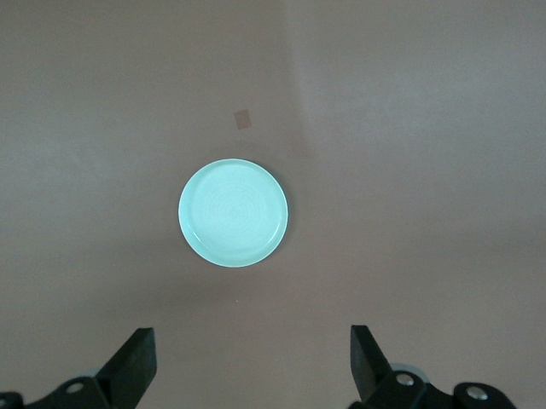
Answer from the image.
| wrist-cam gripper alignment to the plate at (232, 208) | 6cm left / 3cm up |
| gripper advance to level with the plate at (232, 208) | 41cm |
